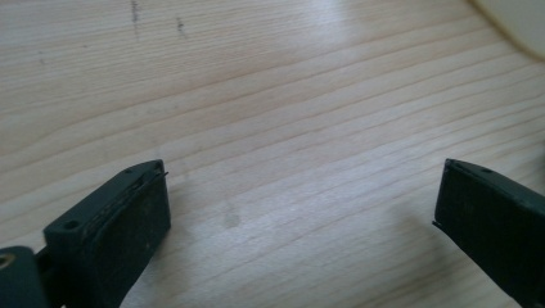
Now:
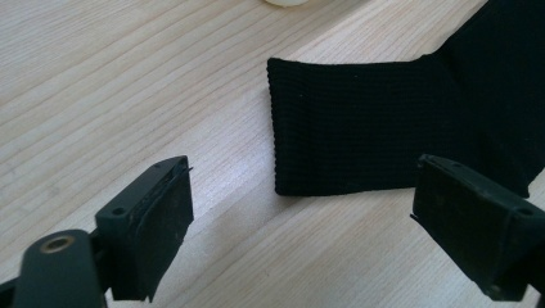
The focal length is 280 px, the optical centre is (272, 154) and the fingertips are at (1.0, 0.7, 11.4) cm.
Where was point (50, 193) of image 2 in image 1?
[227, 220]
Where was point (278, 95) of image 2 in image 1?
out of view
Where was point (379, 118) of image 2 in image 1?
out of view
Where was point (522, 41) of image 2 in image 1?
out of view
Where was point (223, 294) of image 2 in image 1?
out of view
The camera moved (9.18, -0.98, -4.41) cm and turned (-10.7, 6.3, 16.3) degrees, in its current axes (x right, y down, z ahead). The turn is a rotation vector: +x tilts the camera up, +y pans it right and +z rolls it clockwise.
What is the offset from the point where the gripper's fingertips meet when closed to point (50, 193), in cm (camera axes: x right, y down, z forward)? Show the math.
Same point in image 1: (227, 220)
Lens distortion: small
Without the rotation = (227, 220) rotated by (10.7, -6.3, -16.3) degrees = (210, 182)
Parallax in x = 210 - 50 = 160 px
Pixels from centre = 210 - 272 = -62 px
Depth = (focal length * move right - pixels from centre * move ahead) / parallax = (280 * 9.18 - (-62) * (-4.41)) / 160 = (2570.4 - 273.42) / 160 = 2296.98 / 160 = 14.4 cm
Right of the camera ~ -11.6 cm
Down from the camera ~ 2.0 cm
Offset = (right, down, depth) - fingertips = (-11.6, 2.0, 14.4) - (1.0, 0.7, 11.4) = (-12.6, 1.3, 3.0) cm
Between the fingers? no
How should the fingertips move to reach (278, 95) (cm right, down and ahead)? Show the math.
Same point in image 1: out of view, so can't triangulate
Depth by eye ~ 14.9 cm
Right of the camera = (x - centre x) * depth / focal length = (278 - 272) * 14.9 / 280 = 0.3 cm
Down from the camera = (y - centre y) * depth / focal length = (95 - 154) * 14.9 / 280 = -3.1 cm
Offset = (right, down, depth) - fingertips = (0.3, -3.1, 14.9) - (1.0, 0.7, 11.4) = (-0.7, -3.8, 3.5) cm
Between the fingers? no
